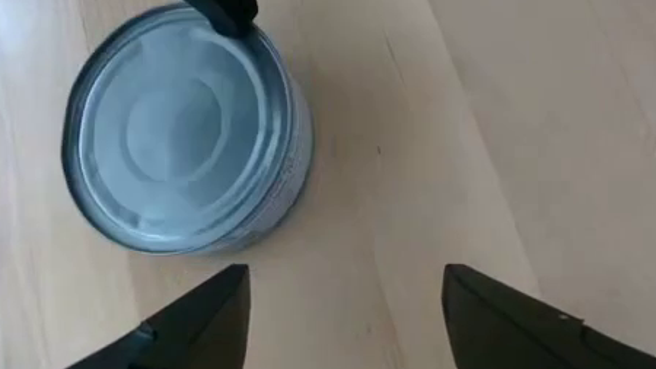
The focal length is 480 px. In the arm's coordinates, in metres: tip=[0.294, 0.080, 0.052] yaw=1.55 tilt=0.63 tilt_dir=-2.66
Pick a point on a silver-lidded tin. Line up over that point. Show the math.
Silver-lidded tin: at (188, 131)
Spot straight below the gripper: (388, 292)
Offset right in the picture ≈ -0.068 m
Offset up in the picture ≈ 0.058 m
Picture right, in the arm's axes = (cos(yaw), sin(yaw)) = (cos(1.55), sin(1.55)) = (0.021, 1.000)
Picture up, in the arm's axes = (-sin(yaw), cos(yaw)) = (-1.000, 0.021)
Move = offset right · picture right + offset up · picture up = -0.068 · (0.021, 1.000) + 0.058 · (-1.000, 0.021) = (-0.059, -0.067) m
New position = tip + move = (0.294, 0.080) + (-0.059, -0.067) = (0.235, 0.013) m
Length of the move = √((-0.059)² + (-0.067)²) = 0.089 m
Lined up already (within 0.02 m)? 0.089 ≥ 0.02, so no
